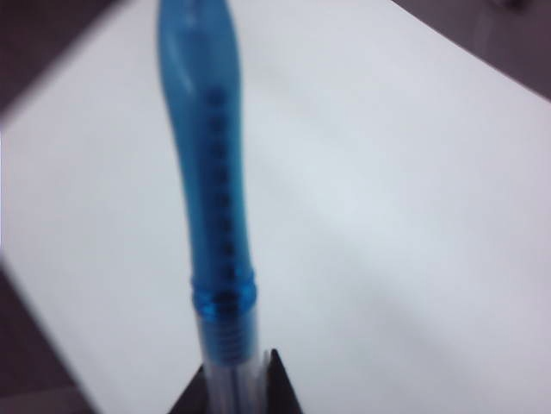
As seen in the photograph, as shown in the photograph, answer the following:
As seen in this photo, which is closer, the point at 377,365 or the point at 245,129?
the point at 377,365

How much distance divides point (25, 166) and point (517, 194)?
0.474 m

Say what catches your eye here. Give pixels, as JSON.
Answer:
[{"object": "pen", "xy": [212, 172]}]

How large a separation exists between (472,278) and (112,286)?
0.307 metres

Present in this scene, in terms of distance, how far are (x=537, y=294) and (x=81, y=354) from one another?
0.378m

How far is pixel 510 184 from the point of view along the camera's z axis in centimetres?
31.2

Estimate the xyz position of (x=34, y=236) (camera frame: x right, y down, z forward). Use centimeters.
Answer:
(-24.6, 3.1, 39.5)

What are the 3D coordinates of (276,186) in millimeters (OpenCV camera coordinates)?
(-3, -17, 353)

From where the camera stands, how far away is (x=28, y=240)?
0.395 metres

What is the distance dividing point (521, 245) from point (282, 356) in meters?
0.203

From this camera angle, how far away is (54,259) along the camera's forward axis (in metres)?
0.383

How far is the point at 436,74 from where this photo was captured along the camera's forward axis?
1.143 feet

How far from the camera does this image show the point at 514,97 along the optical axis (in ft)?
1.074

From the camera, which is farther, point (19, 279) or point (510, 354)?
point (19, 279)

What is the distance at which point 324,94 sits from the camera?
36.8cm

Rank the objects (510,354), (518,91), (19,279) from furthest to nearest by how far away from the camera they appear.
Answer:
(19,279) → (518,91) → (510,354)

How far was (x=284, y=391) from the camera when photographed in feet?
0.268

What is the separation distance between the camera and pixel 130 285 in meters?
0.357
